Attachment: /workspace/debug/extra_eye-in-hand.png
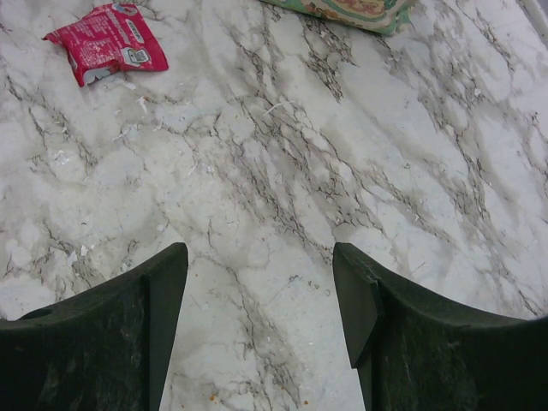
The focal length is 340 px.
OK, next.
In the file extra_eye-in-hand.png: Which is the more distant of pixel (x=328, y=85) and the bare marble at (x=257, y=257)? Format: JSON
{"estimate": "pixel (x=328, y=85)"}
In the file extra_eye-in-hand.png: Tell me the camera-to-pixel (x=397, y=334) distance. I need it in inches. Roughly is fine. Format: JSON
{"estimate_in": 3}
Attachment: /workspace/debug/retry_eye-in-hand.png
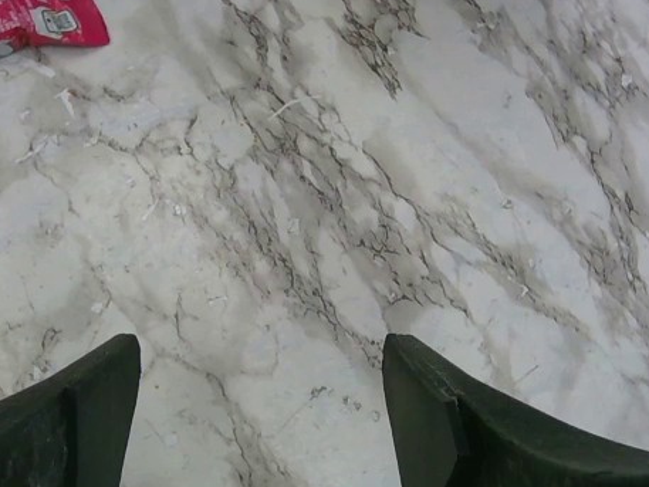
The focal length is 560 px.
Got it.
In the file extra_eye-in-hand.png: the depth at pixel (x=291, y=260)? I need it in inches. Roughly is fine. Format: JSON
{"estimate_in": 13}
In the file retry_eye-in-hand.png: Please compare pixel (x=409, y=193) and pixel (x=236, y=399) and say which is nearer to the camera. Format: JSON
{"estimate": "pixel (x=236, y=399)"}
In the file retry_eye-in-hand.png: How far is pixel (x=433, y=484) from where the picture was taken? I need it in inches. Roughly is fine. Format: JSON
{"estimate_in": 4}
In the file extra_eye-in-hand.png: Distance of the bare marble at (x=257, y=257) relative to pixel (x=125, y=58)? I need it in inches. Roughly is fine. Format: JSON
{"estimate_in": 9}
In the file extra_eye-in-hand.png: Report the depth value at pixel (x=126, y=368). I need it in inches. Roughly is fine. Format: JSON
{"estimate_in": 3}
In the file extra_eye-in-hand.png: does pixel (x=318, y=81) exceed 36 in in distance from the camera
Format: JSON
{"estimate": false}
